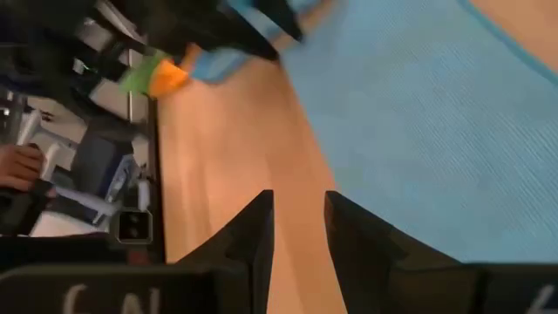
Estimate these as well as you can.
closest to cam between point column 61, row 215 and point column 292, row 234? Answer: point column 292, row 234
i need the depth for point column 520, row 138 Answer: 0.169m
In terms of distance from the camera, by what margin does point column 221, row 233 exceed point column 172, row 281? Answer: 0.036m
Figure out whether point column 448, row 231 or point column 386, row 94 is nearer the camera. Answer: point column 448, row 231
